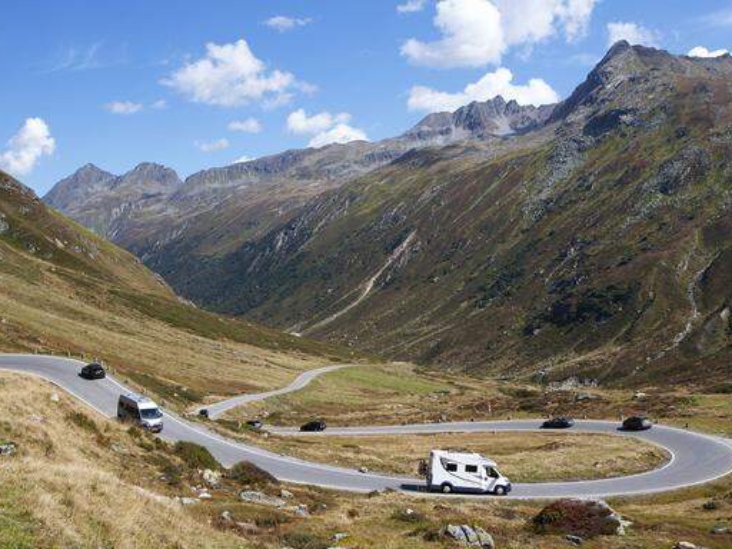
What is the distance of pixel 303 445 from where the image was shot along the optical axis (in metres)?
67.3

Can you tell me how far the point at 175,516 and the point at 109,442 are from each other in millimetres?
16430

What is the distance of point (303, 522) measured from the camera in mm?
30601

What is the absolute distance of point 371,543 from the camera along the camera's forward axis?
87.5ft

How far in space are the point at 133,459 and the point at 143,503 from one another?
48.4ft

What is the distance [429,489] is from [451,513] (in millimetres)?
11975

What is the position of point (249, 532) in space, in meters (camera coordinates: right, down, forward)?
(-4.53, 10.03, 27.07)

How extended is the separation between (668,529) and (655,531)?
109cm

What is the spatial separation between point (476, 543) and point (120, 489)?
14140mm

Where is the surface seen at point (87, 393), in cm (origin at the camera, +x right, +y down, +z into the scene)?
(-2291, 984, 5750)

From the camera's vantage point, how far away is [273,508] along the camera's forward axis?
111ft

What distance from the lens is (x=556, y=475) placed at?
58.9 meters

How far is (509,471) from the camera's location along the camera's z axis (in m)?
60.2

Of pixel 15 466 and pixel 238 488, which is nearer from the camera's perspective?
pixel 15 466

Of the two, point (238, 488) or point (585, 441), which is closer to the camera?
point (238, 488)

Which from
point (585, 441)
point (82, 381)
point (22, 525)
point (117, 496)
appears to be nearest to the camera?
point (22, 525)

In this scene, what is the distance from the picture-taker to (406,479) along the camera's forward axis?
5516 centimetres

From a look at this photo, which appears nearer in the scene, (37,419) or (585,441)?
(37,419)

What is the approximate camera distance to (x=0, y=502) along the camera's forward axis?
2095 centimetres

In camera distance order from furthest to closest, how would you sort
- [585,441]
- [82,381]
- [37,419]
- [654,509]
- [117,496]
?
[585,441] → [82,381] → [654,509] → [37,419] → [117,496]

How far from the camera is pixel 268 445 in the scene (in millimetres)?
61072

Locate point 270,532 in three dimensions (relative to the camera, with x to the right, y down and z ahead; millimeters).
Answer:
(-3742, 10160, 27406)

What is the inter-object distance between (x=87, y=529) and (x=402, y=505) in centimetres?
2292
